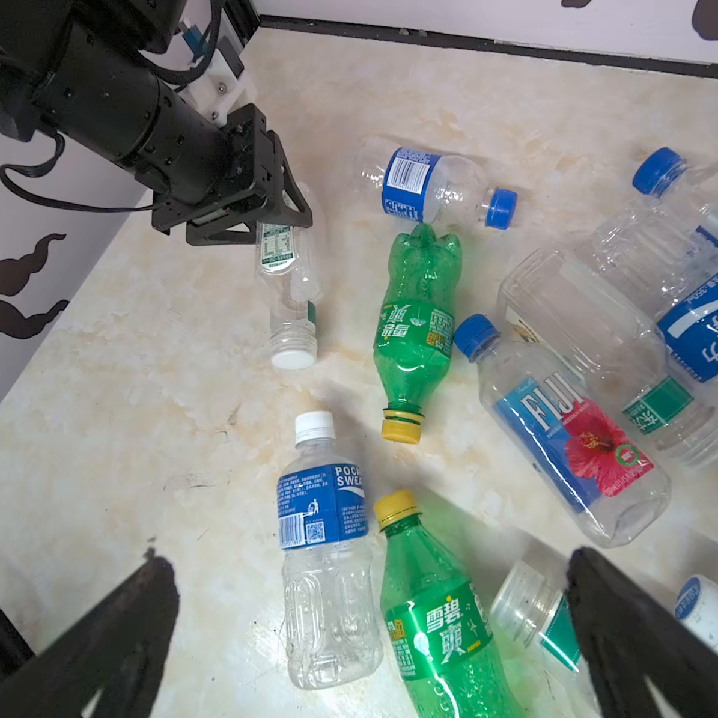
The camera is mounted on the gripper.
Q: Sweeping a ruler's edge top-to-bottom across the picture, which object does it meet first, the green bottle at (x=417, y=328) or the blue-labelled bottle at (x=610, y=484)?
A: the green bottle
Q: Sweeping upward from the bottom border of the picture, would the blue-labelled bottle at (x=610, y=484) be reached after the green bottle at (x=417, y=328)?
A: no
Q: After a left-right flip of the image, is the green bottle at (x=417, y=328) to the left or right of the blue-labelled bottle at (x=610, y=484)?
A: right
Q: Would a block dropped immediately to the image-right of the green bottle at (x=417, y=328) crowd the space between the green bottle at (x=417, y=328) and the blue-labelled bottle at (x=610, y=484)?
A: yes
